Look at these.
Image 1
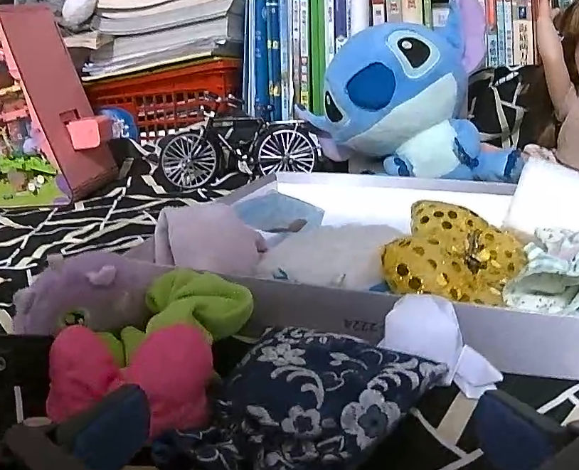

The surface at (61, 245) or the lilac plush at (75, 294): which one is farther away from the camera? the surface at (61, 245)
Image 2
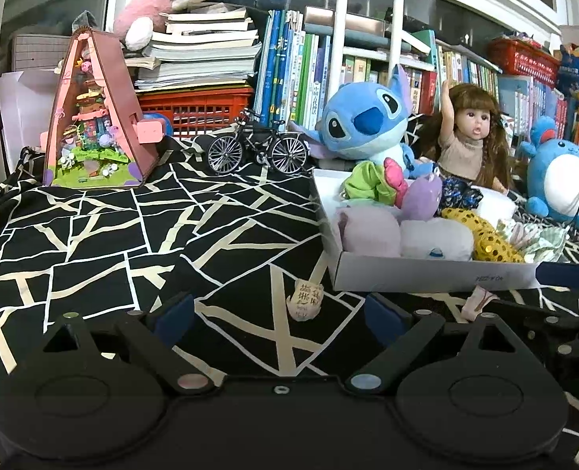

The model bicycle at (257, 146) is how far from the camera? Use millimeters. about 488 millimetres
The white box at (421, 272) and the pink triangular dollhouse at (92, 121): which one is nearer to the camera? the white box
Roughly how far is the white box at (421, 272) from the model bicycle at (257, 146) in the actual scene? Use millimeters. about 362 millimetres
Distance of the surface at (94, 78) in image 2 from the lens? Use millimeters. about 313 millimetres
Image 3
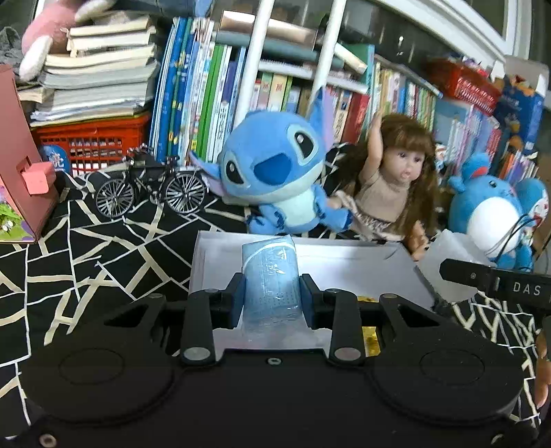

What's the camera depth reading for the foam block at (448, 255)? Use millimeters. about 201 millimetres
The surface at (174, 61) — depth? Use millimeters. about 302 millimetres
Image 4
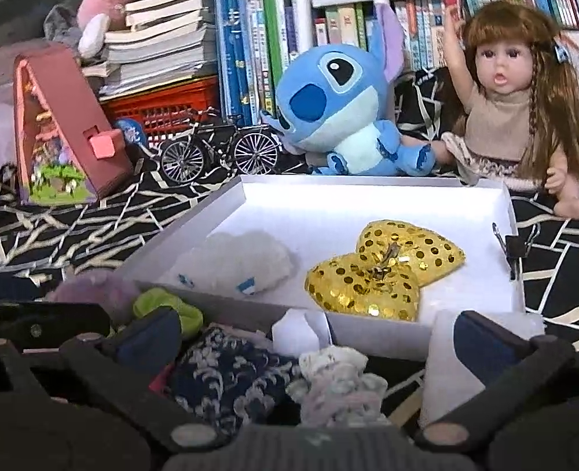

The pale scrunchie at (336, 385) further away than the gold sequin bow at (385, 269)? no
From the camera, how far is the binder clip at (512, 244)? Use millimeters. about 287 millimetres
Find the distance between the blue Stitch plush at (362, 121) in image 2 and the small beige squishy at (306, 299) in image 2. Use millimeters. about 311 millimetres
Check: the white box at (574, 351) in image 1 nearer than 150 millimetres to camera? no
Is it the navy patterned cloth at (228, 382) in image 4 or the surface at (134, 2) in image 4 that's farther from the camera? the surface at (134, 2) in image 4
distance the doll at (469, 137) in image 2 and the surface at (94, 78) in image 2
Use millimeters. about 625 millimetres
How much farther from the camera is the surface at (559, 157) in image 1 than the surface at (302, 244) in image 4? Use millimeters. 68 millimetres
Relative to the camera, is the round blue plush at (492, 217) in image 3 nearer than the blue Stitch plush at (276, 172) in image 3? no
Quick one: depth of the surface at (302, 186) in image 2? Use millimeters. about 443 millimetres
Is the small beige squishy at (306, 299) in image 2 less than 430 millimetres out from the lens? yes
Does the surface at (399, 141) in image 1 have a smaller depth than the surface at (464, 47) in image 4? no
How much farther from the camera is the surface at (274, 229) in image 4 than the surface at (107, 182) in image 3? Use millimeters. 129 millimetres
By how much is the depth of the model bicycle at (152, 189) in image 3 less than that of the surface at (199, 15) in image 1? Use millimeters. 221 millimetres
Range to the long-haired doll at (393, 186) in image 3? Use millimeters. about 393 millimetres
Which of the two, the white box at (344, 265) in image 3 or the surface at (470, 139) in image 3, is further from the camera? the surface at (470, 139) in image 3
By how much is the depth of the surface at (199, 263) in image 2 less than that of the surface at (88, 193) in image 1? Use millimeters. 358 millimetres
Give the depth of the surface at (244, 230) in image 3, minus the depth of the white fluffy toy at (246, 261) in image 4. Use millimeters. 64 millimetres
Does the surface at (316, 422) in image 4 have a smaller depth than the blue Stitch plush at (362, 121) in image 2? yes
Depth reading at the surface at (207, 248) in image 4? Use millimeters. about 356 millimetres
